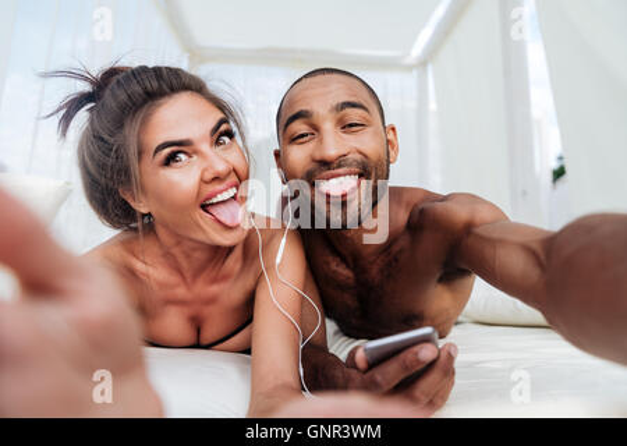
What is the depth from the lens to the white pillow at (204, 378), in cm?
48.1
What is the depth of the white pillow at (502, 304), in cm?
103.1
